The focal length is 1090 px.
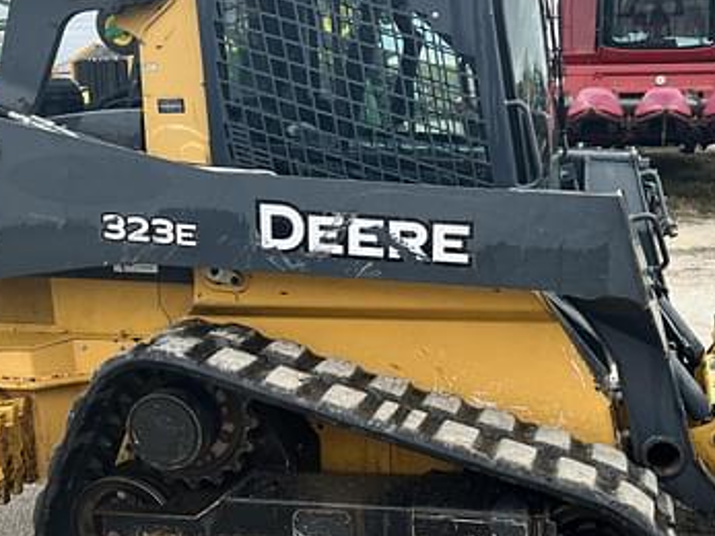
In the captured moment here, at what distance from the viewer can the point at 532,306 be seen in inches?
137

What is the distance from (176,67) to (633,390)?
6.18ft

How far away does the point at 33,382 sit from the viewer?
13.0 ft

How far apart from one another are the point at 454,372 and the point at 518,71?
1.05 metres

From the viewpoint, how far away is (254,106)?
368 cm

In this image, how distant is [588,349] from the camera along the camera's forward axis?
357 cm

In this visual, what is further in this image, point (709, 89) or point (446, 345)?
point (709, 89)

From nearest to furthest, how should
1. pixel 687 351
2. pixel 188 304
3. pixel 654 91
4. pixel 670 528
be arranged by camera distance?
pixel 670 528, pixel 188 304, pixel 687 351, pixel 654 91

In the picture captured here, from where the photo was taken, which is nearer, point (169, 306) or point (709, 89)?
point (169, 306)

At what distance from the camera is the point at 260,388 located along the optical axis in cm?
326

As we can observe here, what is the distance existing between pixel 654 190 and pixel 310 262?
287 centimetres

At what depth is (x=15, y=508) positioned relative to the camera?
4695 millimetres

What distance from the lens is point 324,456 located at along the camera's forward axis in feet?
12.3

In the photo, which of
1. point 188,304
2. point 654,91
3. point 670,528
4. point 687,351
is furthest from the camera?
point 654,91

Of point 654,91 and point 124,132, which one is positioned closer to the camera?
point 124,132

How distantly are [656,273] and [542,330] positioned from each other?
120 centimetres

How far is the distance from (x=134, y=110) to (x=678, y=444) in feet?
7.70

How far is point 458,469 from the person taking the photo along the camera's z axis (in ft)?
11.6

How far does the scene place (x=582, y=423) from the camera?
11.7 ft

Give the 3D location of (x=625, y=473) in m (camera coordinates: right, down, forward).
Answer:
(0.83, 0.63, 3.29)

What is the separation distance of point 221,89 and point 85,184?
0.54 m

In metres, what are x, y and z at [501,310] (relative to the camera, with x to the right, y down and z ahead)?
(0.47, 0.14, 3.52)

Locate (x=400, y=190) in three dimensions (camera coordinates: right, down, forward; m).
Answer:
(0.13, -0.24, 3.34)
